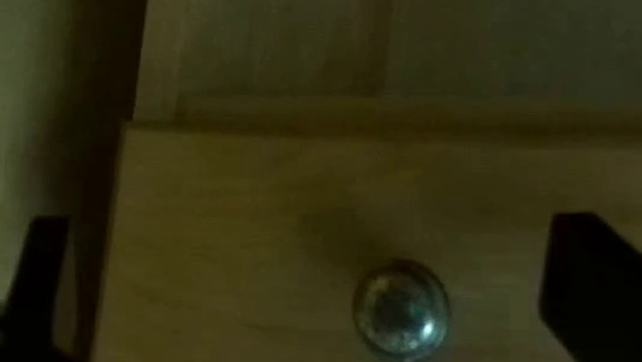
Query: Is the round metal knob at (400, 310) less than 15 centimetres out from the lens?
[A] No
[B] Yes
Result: [A]
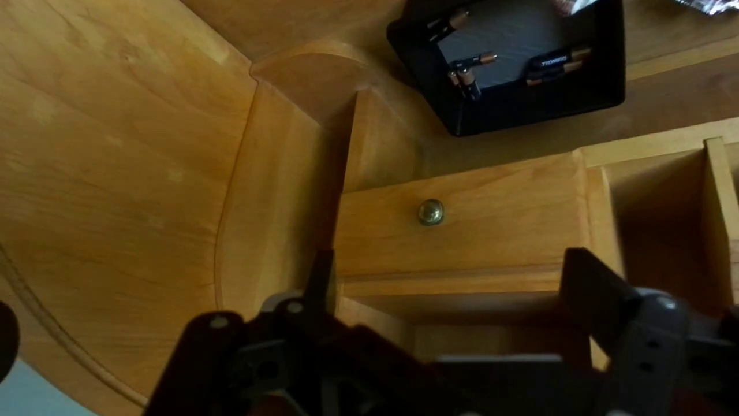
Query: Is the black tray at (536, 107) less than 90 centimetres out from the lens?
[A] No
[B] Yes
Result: [B]
